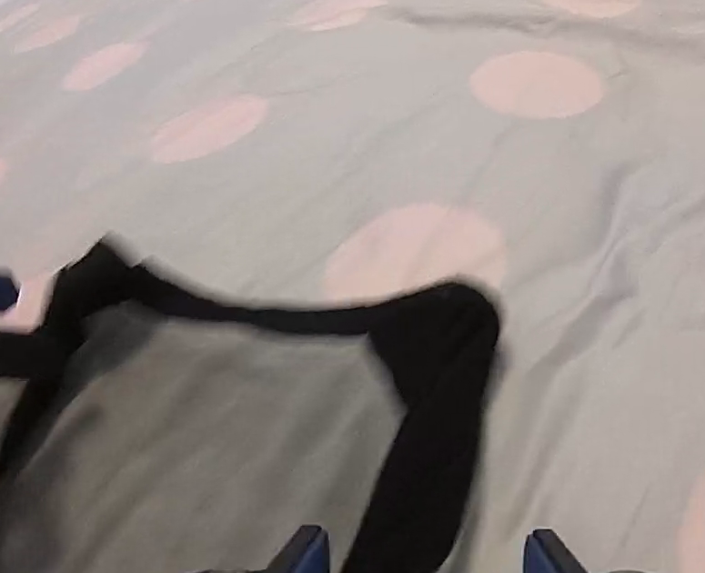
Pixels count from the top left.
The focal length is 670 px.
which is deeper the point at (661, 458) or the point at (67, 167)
point at (67, 167)
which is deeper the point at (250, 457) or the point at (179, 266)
point at (179, 266)
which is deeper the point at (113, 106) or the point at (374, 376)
point at (113, 106)
